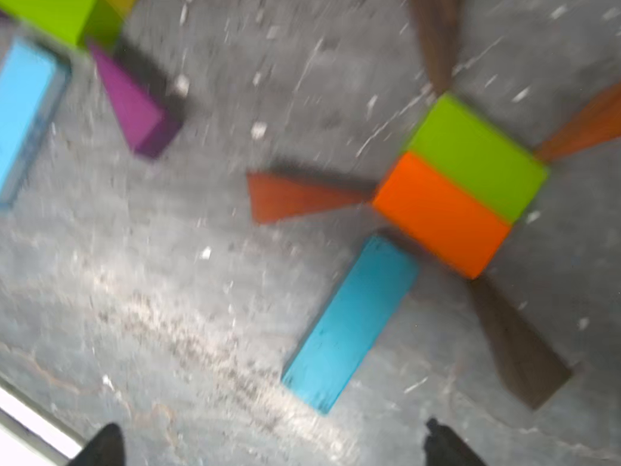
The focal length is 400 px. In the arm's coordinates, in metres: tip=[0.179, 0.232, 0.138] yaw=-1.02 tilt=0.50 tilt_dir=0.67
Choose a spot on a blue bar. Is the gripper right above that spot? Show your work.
Blue bar: at (377, 283)
Going straight down, the gripper lands at: (301, 317)
Offset right in the image ≈ 0.040 m
Offset up in the image ≈ 0.021 m
Image right, in the arm's axes = (cos(yaw), sin(yaw)) = (cos(-1.02), sin(-1.02)) = (0.523, -0.852)
Image up, in the arm's axes = (-sin(yaw), cos(yaw)) = (0.852, 0.523)
Move = offset right × image right + offset up × image up = 0.040 × (0.523, -0.852) + 0.021 × (0.852, 0.523) = (0.039, -0.023) m
Target = tip + move = (0.179, 0.232) + (0.039, -0.023) = (0.218, 0.209) m
Distance to move = √(0.039² + (-0.023)²) = 0.045 m
Lined up (within 0.02 m)? 0.045 ≥ 0.02, so no
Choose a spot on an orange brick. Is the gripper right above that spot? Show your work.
Orange brick: at (420, 201)
Going straight down, the gripper lands at: (301, 317)
Offset right in the image ≈ 0.058 m
Offset up in the image ≈ 0.060 m
Image right, in the arm's axes = (cos(yaw), sin(yaw)) = (cos(-1.02), sin(-1.02)) = (0.523, -0.852)
Image up, in the arm's axes = (-sin(yaw), cos(yaw)) = (0.852, 0.523)
Move = offset right × image right + offset up × image up = 0.058 × (0.523, -0.852) + 0.060 × (0.852, 0.523) = (0.081, -0.018) m
Target = tip + move = (0.179, 0.232) + (0.081, -0.018) = (0.260, 0.214) m
Distance to move = √(0.081² + (-0.018)²) = 0.083 m
Lined up (within 0.02 m)? 0.083 ≥ 0.02, so no
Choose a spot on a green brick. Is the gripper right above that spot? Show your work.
Green brick: at (456, 141)
Going straight down, the gripper lands at: (301, 317)
Offset right in the image ≈ 0.074 m
Offset up in the image ≈ 0.087 m
Image right, in the arm's axes = (cos(yaw), sin(yaw)) = (cos(-1.02), sin(-1.02)) = (0.523, -0.852)
Image up, in the arm's axes = (-sin(yaw), cos(yaw)) = (0.852, 0.523)
Move = offset right × image right + offset up × image up = 0.074 × (0.523, -0.852) + 0.087 × (0.852, 0.523) = (0.113, -0.018) m
Target = tip + move = (0.179, 0.232) + (0.113, -0.018) = (0.292, 0.214) m
Distance to move = √(0.113² + (-0.018)²) = 0.114 m
Lined up (within 0.02 m)? 0.114 ≥ 0.02, so no
